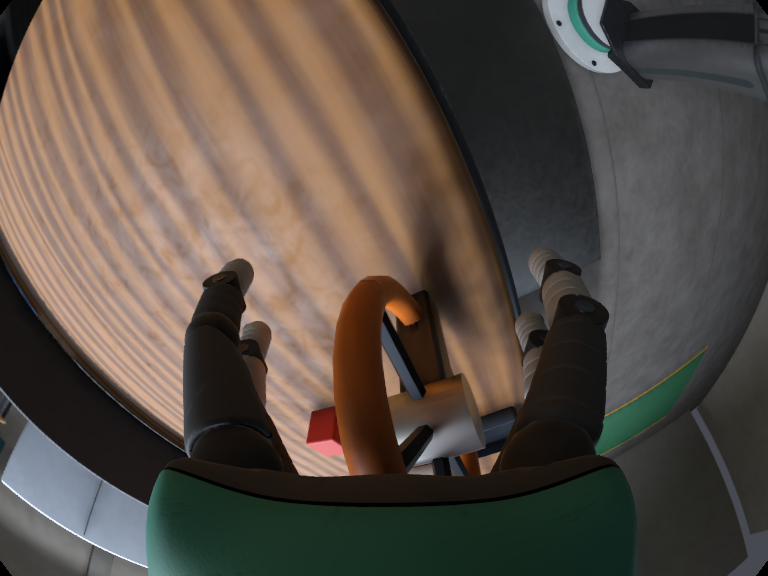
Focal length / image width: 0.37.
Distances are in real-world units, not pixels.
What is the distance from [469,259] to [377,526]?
0.827ft

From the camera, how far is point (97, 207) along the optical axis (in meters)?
0.20

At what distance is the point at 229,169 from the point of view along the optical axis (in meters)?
0.20

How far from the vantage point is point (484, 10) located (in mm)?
619

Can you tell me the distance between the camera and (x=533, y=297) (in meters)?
1.34

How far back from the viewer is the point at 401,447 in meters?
0.12

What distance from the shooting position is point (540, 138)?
0.90 meters

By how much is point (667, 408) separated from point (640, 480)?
199.3cm

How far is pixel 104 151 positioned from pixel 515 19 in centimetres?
123.4

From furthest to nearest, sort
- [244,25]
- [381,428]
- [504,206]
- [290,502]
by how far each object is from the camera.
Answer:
1. [504,206]
2. [244,25]
3. [381,428]
4. [290,502]

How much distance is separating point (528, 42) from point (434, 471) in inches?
49.65

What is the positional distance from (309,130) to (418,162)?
8.9 cm

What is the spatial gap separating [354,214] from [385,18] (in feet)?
0.55

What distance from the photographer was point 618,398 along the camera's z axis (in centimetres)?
213.4

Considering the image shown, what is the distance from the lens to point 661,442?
330.0 centimetres

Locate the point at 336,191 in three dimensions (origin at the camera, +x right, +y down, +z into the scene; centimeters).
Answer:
(-3.9, -7.8, 22.0)

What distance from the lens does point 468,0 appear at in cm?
60.1

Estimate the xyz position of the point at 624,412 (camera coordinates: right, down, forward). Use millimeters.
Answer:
(2982, 1544, 2379)

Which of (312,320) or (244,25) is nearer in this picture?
(244,25)

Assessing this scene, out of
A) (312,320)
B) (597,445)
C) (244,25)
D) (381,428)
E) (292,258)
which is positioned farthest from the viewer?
(597,445)

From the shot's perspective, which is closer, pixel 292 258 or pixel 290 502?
pixel 290 502

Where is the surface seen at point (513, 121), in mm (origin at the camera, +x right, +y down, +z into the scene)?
(490, -630, 868)

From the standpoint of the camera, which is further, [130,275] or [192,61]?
[130,275]
